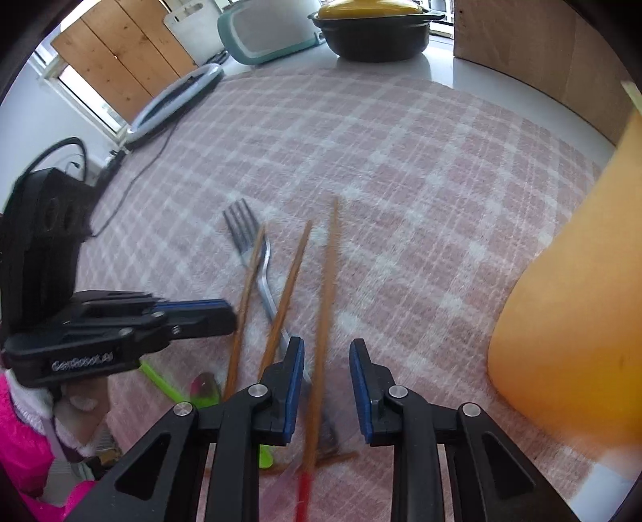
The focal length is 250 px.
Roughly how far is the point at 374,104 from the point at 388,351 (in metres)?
0.221

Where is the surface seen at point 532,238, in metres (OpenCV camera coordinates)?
(0.142, -0.028, 0.121)

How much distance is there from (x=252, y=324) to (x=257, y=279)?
0.101 feet

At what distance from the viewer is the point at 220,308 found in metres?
0.143

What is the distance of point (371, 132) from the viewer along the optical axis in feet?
0.594

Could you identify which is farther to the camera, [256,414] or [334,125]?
[334,125]

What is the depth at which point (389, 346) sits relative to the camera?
0.427 ft

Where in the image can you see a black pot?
(372,31)

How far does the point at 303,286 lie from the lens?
0.508 feet

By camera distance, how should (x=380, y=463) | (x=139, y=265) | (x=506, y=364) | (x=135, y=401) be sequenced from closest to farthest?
(x=506, y=364)
(x=380, y=463)
(x=135, y=401)
(x=139, y=265)

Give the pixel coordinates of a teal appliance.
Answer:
(261,28)

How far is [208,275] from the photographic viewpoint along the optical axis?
0.589ft

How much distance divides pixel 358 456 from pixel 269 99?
361mm

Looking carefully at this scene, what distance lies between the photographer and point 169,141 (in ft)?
0.953

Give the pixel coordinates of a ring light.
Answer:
[173,100]

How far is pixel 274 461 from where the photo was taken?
12.4 cm

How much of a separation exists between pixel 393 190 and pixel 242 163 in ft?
0.477

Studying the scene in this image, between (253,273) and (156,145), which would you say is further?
(156,145)

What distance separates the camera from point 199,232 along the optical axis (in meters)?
0.197

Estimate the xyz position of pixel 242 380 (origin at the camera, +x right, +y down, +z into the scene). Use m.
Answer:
(-0.053, 0.066, 0.147)
